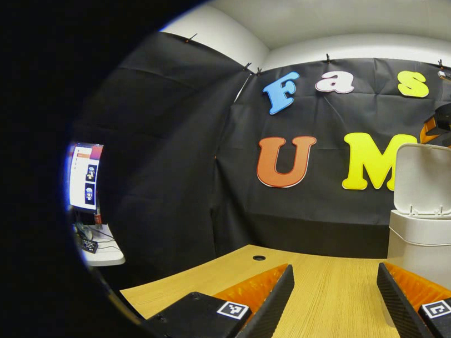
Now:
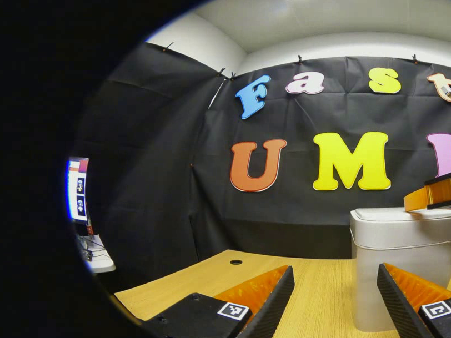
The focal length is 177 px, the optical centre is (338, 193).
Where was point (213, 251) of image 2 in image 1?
[234, 246]
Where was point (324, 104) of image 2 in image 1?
[354, 104]
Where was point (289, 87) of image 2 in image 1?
[318, 85]
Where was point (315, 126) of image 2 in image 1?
[345, 126]
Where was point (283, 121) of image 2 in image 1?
[313, 118]
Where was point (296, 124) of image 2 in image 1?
[326, 122]
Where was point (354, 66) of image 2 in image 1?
[383, 68]
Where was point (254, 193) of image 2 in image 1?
[281, 189]
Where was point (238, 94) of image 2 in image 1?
[265, 89]
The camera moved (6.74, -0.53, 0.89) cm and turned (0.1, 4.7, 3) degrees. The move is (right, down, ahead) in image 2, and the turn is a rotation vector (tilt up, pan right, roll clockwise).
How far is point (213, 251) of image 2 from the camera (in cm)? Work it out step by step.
Match in image 1: (234, 246)
Lens distortion: too large to triangulate
Depth by eye ≈ 78.8 cm
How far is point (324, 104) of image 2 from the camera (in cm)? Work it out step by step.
Match in image 1: (354, 104)
Lens distortion: too large to triangulate
Depth by eye ≈ 85.2 cm
